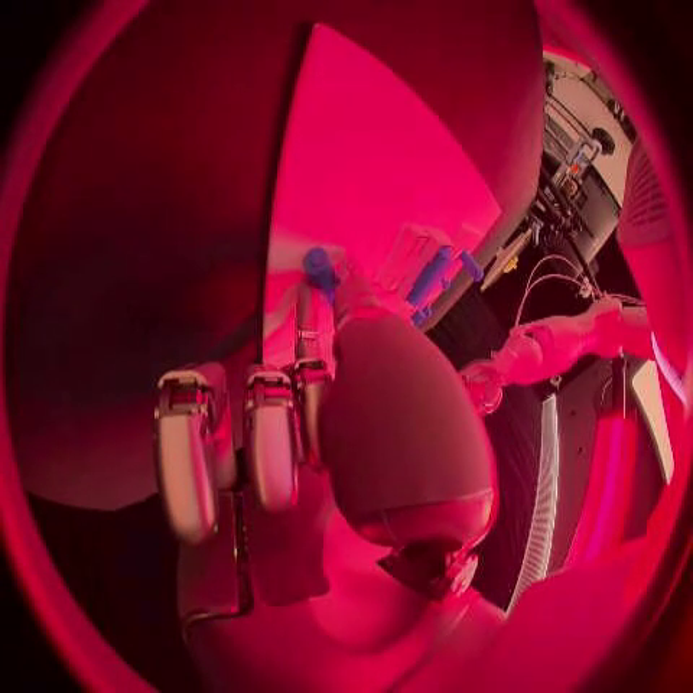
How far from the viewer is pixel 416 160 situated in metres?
0.096

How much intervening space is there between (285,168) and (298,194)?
13 mm

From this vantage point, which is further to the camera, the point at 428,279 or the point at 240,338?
the point at 428,279

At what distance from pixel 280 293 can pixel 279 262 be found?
2.2 centimetres

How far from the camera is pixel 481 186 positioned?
15.9 cm

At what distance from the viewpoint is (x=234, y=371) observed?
144 millimetres

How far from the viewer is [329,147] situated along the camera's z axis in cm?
6.8

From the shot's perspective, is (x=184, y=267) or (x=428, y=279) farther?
(x=428, y=279)

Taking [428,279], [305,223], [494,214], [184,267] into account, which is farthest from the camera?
[494,214]

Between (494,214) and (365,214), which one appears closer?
(365,214)

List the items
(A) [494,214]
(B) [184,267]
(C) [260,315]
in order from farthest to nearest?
1. (A) [494,214]
2. (C) [260,315]
3. (B) [184,267]

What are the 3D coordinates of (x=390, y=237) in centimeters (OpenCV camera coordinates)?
(3.8, -6.8, 14.2)

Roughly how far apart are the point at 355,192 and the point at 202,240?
79 mm

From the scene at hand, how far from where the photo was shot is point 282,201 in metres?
0.075

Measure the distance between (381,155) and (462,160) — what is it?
0.312 feet

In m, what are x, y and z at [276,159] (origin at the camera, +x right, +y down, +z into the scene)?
(-0.026, -0.059, 0.061)

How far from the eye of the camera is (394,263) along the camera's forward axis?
164mm

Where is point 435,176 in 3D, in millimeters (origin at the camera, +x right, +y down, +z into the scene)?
(70, -101, 115)

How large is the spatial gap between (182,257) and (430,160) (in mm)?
152

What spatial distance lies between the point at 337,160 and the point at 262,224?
4.2 cm

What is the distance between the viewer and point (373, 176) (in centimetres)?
9.1

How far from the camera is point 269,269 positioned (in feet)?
0.321

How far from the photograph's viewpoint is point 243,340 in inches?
4.98
